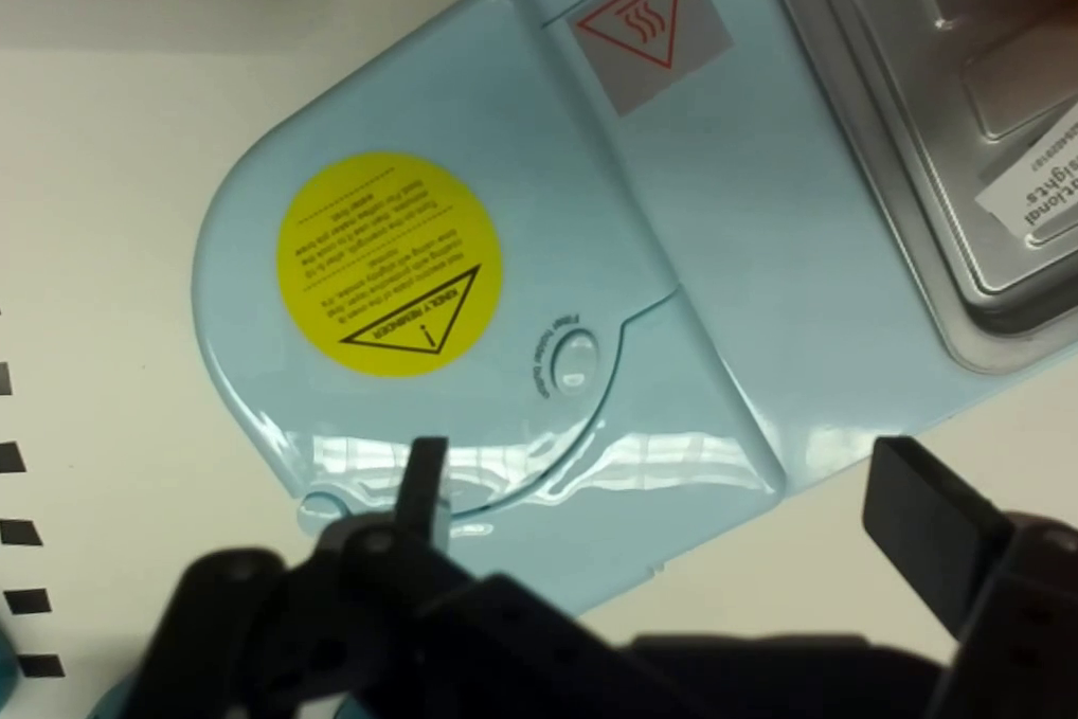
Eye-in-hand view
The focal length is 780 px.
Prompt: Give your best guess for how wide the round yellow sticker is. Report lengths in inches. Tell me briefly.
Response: Around 2.5 inches, I'd say.

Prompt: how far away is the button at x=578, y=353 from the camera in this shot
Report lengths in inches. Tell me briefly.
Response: Depth: 8.8 inches.

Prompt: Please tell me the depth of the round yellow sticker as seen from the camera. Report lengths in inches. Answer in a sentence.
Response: I'd estimate 8.6 inches.

